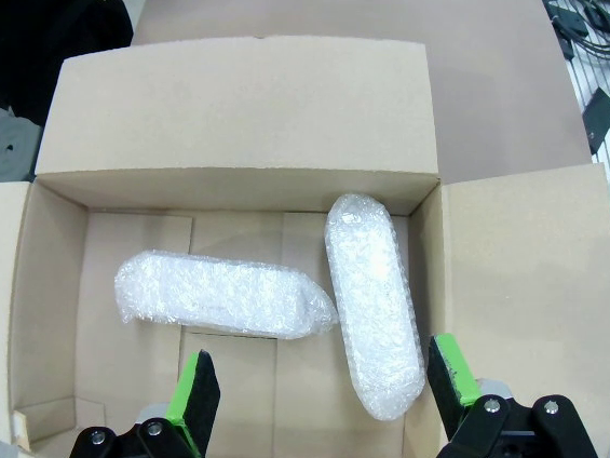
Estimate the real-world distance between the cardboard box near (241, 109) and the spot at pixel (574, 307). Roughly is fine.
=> About 0.28 m, straight-line.
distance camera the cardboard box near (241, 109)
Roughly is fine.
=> About 0.29 m from the camera.
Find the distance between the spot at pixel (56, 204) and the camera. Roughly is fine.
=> The spot at pixel (56, 204) sits about 0.33 m away.
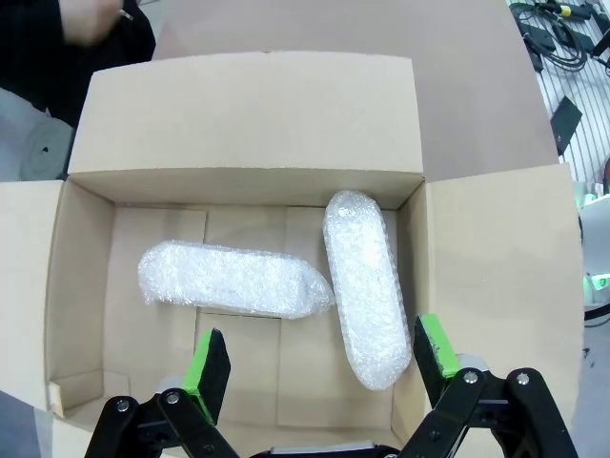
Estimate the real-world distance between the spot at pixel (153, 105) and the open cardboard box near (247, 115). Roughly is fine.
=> About 0.10 m, straight-line.
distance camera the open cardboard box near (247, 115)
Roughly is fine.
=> About 0.29 m from the camera.
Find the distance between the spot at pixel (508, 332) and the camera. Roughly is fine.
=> The spot at pixel (508, 332) sits about 0.23 m away.
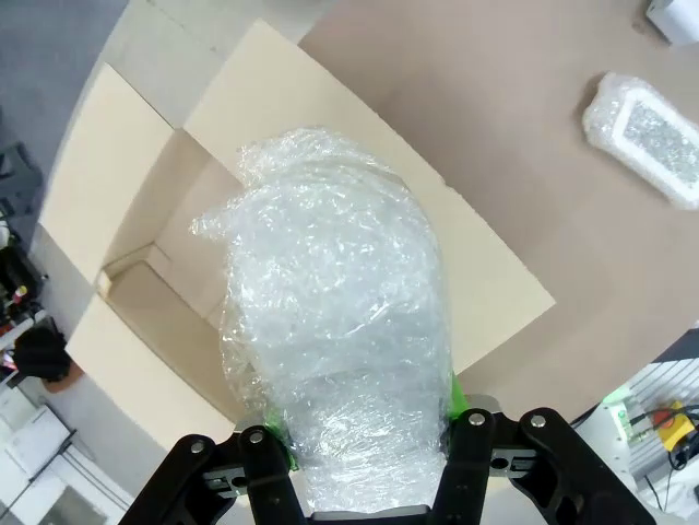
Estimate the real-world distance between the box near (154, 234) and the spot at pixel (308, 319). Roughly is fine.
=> About 0.45 m, straight-line.
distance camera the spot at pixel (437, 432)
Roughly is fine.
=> About 0.11 m from the camera.
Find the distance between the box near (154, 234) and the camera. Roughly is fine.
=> The box near (154, 234) sits about 0.48 m away.
